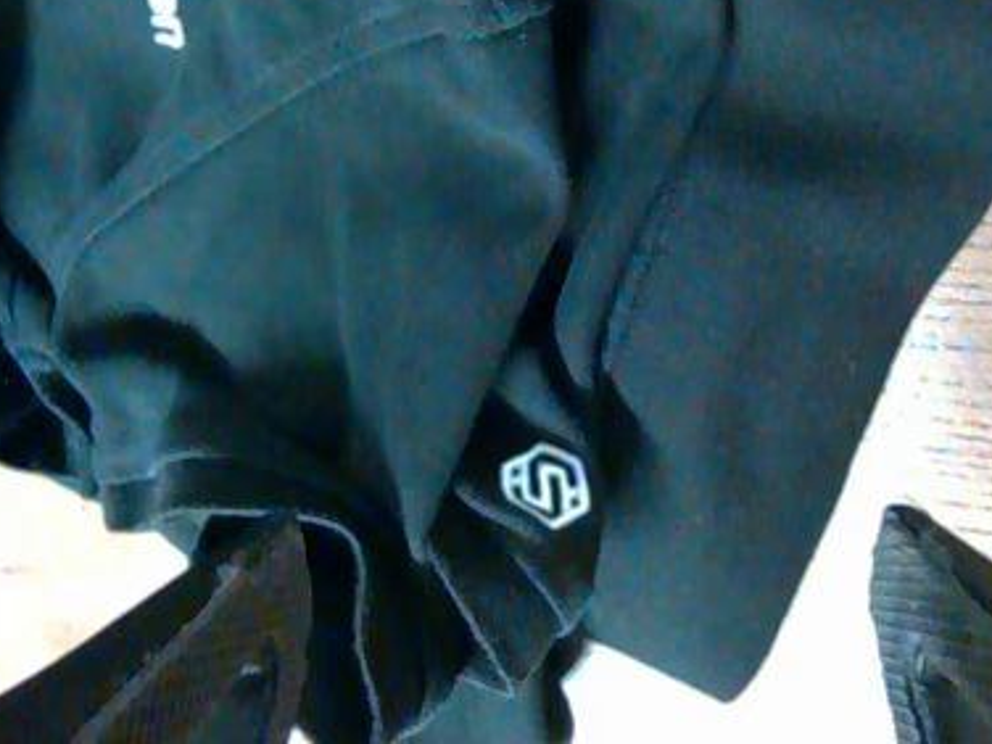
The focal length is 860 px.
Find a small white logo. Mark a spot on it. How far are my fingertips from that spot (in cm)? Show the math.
Where the fingertips would meet: at (581, 580), depth ≈ 9.5 cm
Small white logo: at (547, 489), depth ≈ 17.5 cm
Ahead = object depth - fingertip depth = 17.5 - 9.5 = 8.0 cm
Right of the fingertips ≈ -0.7 cm
Down from the fingertips ≈ 1.1 cm
Straight-line distance = √(ahead² + right² + down²) = √(8.0² + (-0.7)² + 1.1²) = 8.1 cm
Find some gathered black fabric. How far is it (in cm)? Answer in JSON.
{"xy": [375, 172], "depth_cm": 18.5}
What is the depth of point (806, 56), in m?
0.159
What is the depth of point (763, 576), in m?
0.194
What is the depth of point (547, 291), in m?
0.177
